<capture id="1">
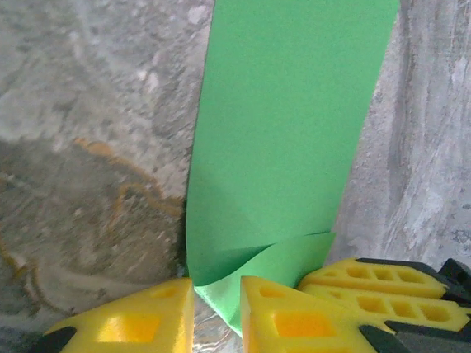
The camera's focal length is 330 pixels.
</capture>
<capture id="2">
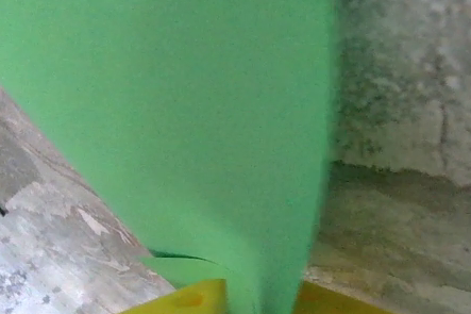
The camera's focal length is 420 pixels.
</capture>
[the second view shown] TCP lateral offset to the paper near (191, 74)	11 millimeters to the left.
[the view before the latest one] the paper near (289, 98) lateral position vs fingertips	24 millimeters to the right.
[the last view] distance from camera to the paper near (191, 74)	74 millimeters.
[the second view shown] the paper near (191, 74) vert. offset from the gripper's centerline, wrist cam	50 millimeters up.
